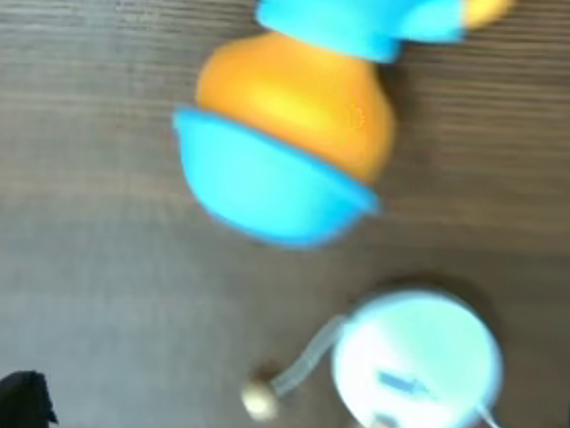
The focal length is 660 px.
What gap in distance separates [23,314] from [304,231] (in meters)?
0.113

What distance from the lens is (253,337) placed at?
0.216 m

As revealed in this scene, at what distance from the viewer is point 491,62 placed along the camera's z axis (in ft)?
0.583

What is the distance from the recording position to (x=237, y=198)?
151 millimetres

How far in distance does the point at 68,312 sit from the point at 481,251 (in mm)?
132

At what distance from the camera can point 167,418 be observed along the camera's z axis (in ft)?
0.755

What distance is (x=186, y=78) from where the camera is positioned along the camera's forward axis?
187mm

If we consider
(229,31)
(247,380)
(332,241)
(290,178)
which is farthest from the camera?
(247,380)

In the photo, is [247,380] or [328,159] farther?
[247,380]

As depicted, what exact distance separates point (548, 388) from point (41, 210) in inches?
6.69

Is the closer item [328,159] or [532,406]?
[328,159]

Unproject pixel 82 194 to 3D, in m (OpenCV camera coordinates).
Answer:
(-0.061, -0.006, 0.203)

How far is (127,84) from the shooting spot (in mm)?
189

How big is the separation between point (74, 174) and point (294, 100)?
8.7cm

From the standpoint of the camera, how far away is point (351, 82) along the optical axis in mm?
149

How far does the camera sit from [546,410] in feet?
0.712

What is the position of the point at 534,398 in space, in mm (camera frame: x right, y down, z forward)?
(81, 60, 216)

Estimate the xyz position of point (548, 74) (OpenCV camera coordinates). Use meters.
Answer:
(0.073, -0.039, 0.178)

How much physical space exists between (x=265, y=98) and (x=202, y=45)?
0.161ft

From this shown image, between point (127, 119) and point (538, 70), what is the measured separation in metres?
0.117

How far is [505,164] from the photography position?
18.8cm

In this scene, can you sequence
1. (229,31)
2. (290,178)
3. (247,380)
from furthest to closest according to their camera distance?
(247,380) → (229,31) → (290,178)
